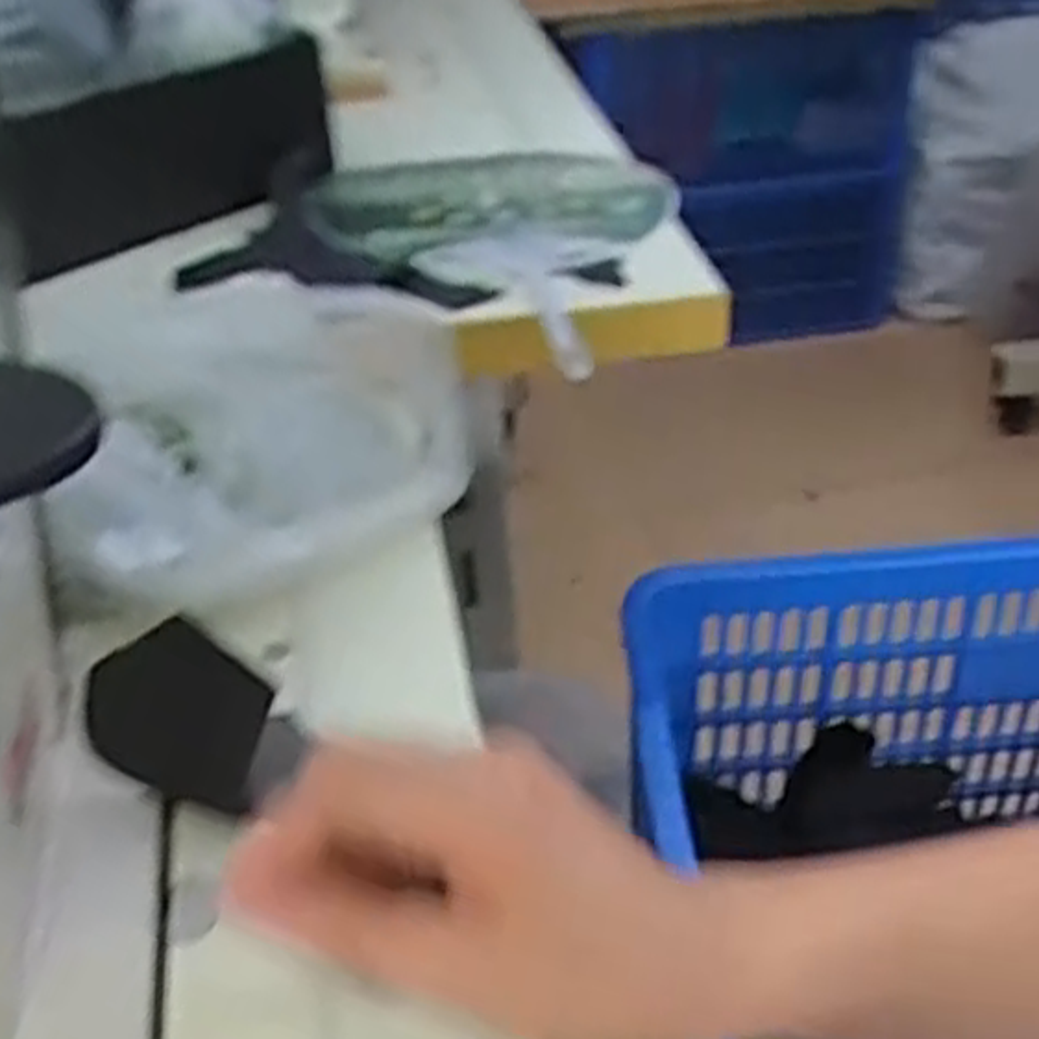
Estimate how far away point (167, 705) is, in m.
0.445
